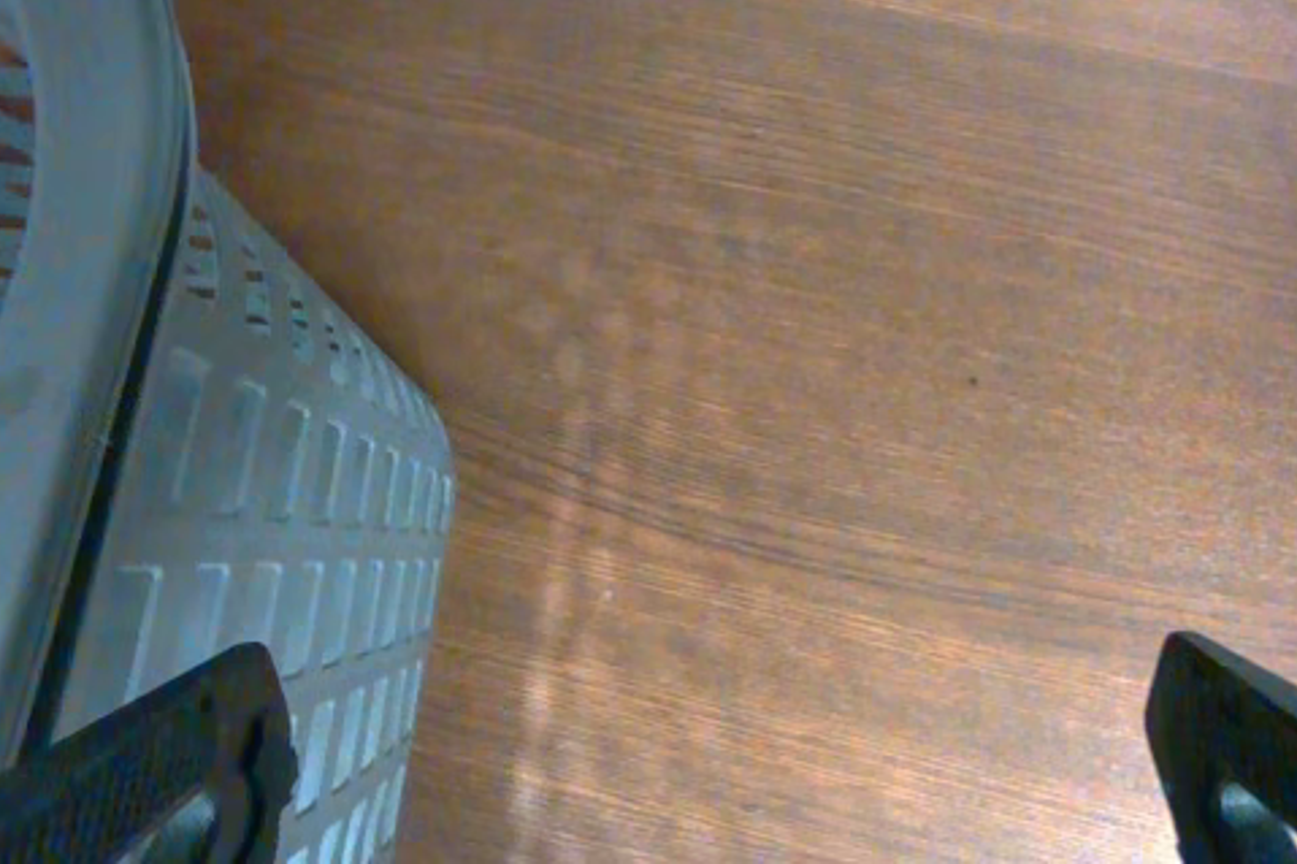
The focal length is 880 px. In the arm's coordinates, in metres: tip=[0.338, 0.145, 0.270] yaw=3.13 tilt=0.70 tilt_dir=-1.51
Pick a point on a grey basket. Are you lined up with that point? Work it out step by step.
Grey basket: pixel (41, 377)
Where the gripper would land if lowered vertically: (757, 620)
Error right in the image ≈ -0.091 m
Error up in the image ≈ 0.037 m
Image right, in the arm's axes = (cos(yaw), sin(yaw)) = (cos(3.13), sin(3.13)) = (-1.000, 0.012)
Image up, in the arm's axes = (-sin(yaw), cos(yaw)) = (-0.012, -1.000)
Move = error right * image right + error up * image up = -0.091 * (-1.000, 0.012) + 0.037 * (-0.012, -1.000) = (0.091, -0.038) m
New position = tip + move = (0.338, 0.145) + (0.091, -0.038) = (0.429, 0.107) m
Distance to move = sqrt(0.091^2 + (-0.038)^2) = 0.099 m
Lined up (within 0.02 m)? 0.099 >= 0.02, so no
